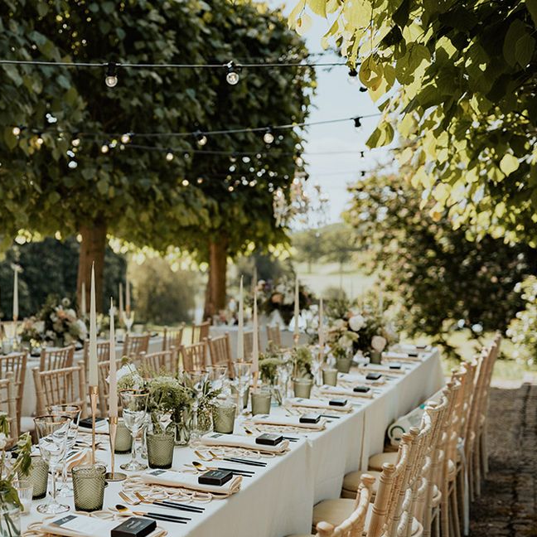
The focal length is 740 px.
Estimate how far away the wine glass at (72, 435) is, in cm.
273.8
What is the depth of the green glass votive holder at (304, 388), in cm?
468.0
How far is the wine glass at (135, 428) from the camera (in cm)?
303.7
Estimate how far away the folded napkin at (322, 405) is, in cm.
443.8
